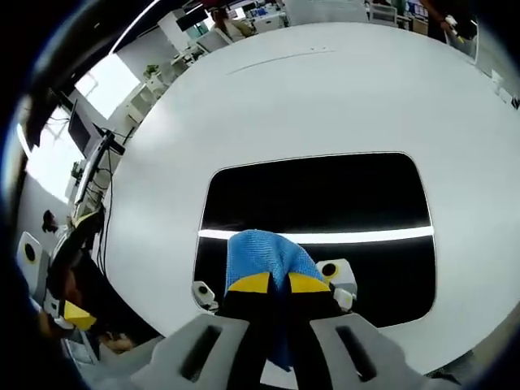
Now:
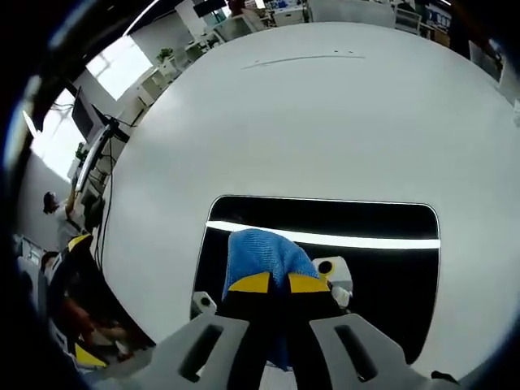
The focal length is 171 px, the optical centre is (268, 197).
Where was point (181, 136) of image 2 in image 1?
[175, 140]
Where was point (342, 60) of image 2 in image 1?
[319, 56]
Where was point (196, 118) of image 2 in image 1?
[187, 122]
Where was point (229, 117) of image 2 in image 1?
[218, 117]
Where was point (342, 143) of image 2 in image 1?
[322, 123]
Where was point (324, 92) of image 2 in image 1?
[303, 84]
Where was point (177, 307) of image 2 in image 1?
[180, 298]
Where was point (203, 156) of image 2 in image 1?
[197, 153]
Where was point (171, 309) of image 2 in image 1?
[174, 301]
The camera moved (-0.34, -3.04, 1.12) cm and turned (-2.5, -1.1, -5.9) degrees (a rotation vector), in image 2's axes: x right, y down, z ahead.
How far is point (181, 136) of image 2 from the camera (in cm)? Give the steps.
Match in image 1: (175, 140)
Lens distortion: too large to triangulate
Depth by eye ≈ 27.7 cm
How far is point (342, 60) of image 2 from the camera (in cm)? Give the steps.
Match in image 1: (319, 56)
Lens distortion: too large to triangulate
Depth by eye ≈ 25.4 cm
